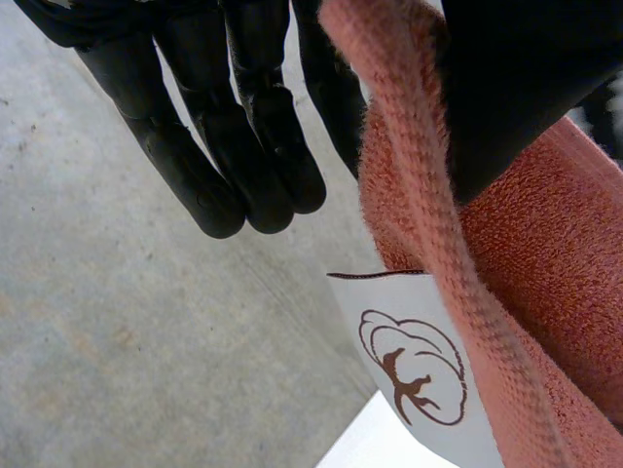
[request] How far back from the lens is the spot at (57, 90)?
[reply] 71.2 cm
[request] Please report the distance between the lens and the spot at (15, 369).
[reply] 60.5 cm
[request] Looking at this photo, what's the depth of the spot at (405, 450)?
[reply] 60.0 cm
